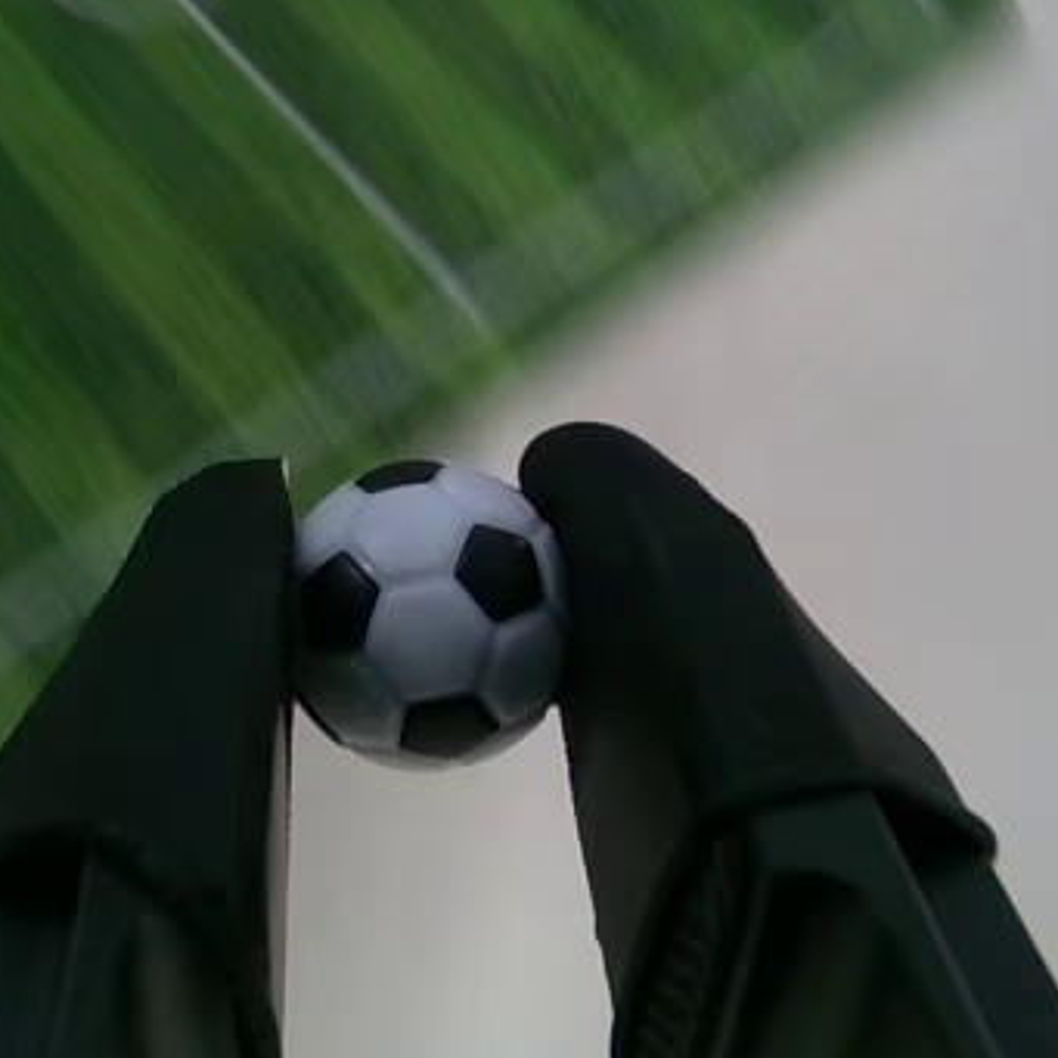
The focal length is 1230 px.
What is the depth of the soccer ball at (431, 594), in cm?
8.4
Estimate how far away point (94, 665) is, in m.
0.068
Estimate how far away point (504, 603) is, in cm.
8.2
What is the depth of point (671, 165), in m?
0.181
